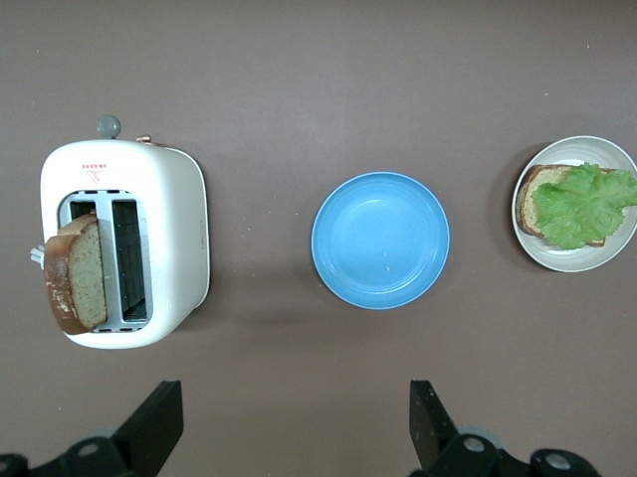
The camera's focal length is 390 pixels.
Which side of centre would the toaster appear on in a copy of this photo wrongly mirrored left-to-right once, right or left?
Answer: right
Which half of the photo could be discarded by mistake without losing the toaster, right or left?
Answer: right
